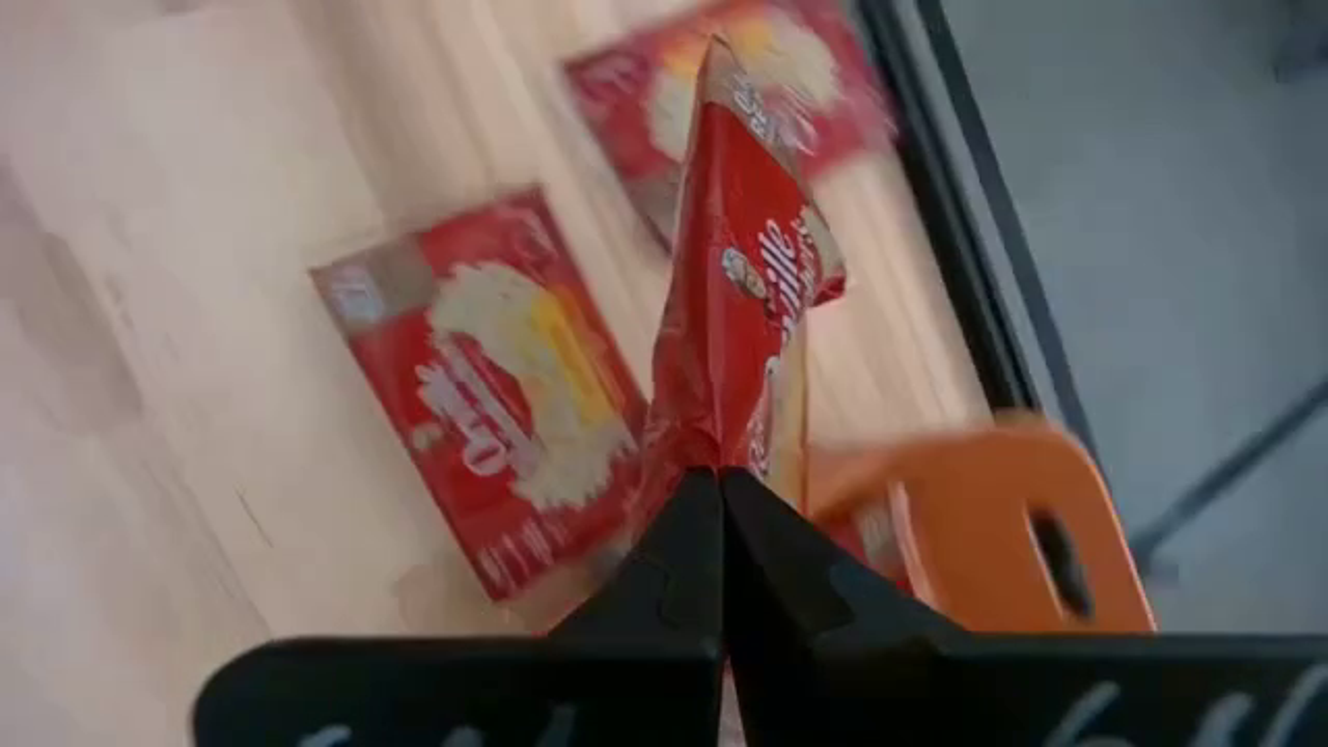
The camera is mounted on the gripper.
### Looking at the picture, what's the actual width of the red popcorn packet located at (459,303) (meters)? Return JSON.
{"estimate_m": 0.102}

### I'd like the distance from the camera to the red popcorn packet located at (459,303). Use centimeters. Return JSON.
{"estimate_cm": 29.5}

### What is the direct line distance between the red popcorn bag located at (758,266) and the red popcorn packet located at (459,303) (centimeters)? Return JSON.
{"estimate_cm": 19.2}

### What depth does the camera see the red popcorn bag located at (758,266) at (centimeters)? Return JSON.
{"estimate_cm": 13.6}

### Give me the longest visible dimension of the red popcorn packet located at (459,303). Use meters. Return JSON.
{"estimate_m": 0.159}

